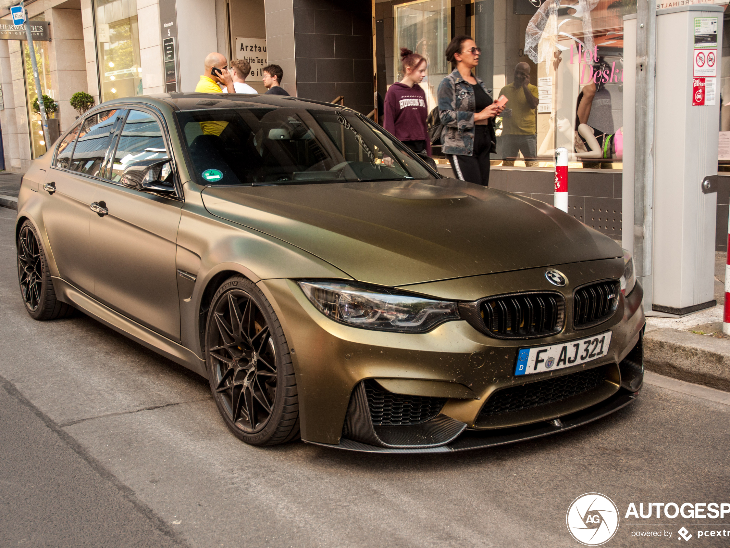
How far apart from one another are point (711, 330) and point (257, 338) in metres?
2.87

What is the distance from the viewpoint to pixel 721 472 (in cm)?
310

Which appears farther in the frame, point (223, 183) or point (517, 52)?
point (517, 52)

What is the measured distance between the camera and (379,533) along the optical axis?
104 inches

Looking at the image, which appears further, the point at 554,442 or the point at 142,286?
the point at 142,286

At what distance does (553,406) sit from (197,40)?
41.9 ft

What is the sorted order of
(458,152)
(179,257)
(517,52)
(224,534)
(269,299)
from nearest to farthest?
(224,534) → (269,299) → (179,257) → (458,152) → (517,52)

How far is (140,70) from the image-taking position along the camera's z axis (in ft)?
54.8

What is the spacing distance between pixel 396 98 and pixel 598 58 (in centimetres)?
271

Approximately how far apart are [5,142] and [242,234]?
23.2m

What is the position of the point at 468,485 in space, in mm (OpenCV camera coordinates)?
(400, 818, 2993)

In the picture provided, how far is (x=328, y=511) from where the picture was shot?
2.81 meters

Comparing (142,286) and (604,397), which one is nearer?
(604,397)

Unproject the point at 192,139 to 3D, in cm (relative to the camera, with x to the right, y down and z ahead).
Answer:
(-93, -72, 414)

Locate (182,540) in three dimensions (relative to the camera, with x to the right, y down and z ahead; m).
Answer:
(-0.62, 0.90, 2.61)

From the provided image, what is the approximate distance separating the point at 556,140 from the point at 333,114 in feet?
16.5

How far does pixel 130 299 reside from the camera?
4.26 m

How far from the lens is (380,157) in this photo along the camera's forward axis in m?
4.69

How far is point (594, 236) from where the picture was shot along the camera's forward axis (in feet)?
12.3

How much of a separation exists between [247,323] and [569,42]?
22.8 ft

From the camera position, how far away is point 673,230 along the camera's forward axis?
4.91 m

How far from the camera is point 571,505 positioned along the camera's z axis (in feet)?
9.27

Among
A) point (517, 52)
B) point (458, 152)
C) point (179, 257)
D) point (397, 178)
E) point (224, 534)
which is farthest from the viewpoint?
point (517, 52)
